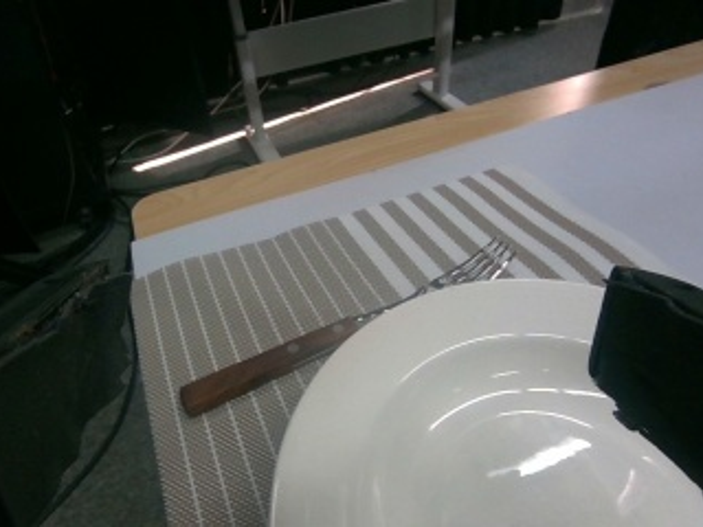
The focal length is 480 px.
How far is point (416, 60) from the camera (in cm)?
205.2
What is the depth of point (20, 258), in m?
1.31
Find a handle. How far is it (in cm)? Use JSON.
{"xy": [249, 374], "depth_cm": 24.0}
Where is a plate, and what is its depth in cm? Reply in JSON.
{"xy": [455, 429], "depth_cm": 20.5}
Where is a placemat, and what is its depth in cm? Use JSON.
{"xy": [242, 297], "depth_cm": 29.0}
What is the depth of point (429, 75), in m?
1.93
